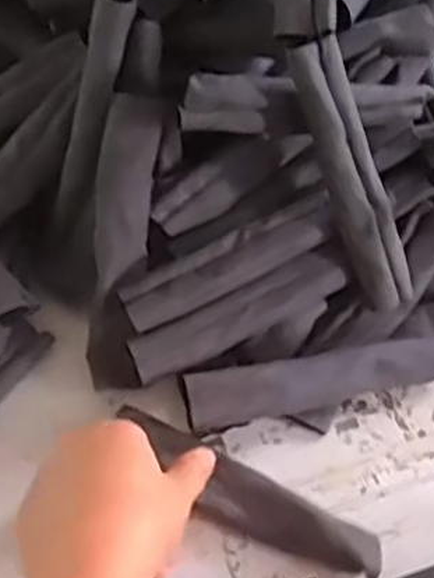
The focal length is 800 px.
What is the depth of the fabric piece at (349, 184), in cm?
49.3
